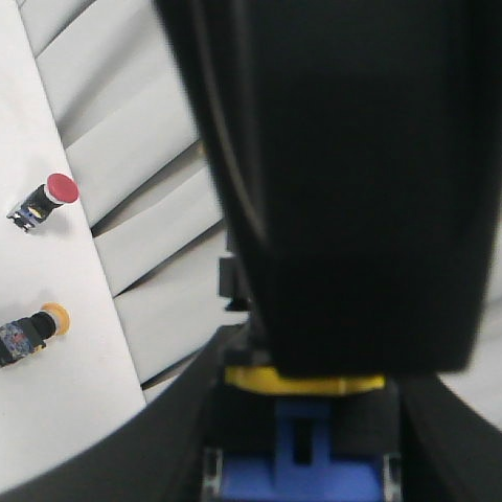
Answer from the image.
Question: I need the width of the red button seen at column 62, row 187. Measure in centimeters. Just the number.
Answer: 3.3

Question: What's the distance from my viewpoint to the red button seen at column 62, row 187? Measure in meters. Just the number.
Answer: 0.600

